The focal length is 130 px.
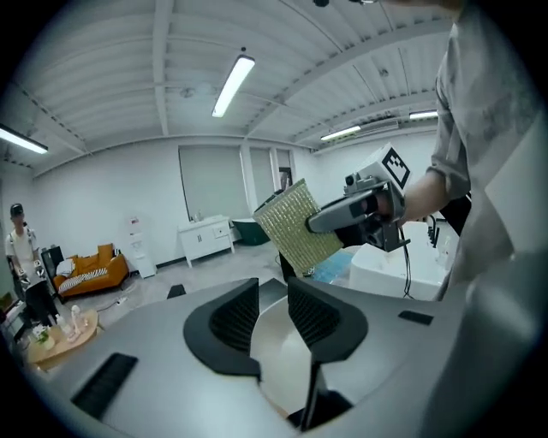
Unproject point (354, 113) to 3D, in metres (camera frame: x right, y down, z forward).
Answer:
(1.952, -2.462, 2.304)

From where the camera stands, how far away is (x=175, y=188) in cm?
236.4

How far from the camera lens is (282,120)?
8.912ft

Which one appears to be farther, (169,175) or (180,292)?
(169,175)

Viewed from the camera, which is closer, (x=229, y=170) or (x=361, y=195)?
(x=361, y=195)

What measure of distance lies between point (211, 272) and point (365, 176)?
247.4 centimetres

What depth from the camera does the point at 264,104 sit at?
6.805 feet

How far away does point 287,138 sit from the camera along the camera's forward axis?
3.763 meters

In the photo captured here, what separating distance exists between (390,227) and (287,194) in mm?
162

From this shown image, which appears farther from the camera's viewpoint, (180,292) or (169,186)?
(169,186)

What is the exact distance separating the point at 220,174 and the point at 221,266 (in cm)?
217.9

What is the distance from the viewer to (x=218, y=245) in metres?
2.555

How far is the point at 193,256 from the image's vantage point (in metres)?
2.223

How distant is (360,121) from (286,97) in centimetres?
250.6

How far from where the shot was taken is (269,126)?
9.717ft

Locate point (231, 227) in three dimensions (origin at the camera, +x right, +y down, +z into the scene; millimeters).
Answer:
(-1029, 280, 3090)

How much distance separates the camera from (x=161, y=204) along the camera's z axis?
7.198ft

